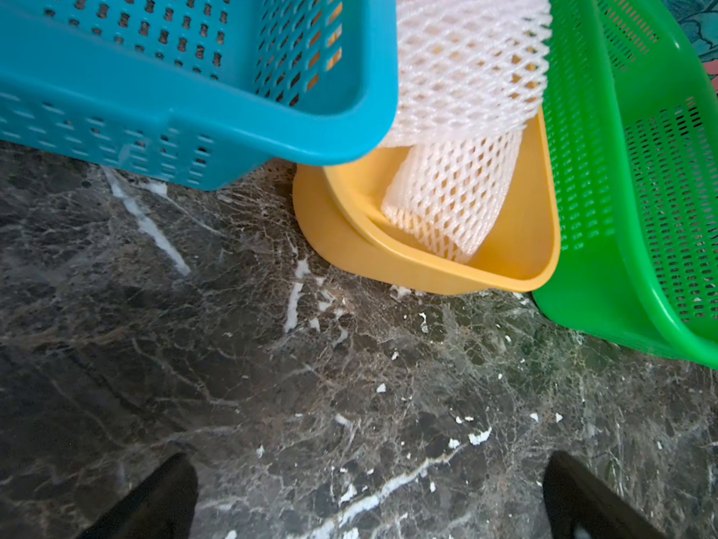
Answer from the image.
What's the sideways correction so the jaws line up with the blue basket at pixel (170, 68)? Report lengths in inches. left by 1.7 inches
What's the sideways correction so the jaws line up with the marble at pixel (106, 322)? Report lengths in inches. left by 4.2 inches
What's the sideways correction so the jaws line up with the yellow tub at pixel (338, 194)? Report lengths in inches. left by 0.4 inches
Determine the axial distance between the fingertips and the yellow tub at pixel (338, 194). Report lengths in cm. 7.7 centimeters
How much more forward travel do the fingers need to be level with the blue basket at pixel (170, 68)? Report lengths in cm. 2.8 centimeters
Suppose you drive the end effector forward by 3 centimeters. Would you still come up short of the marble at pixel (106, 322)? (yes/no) yes
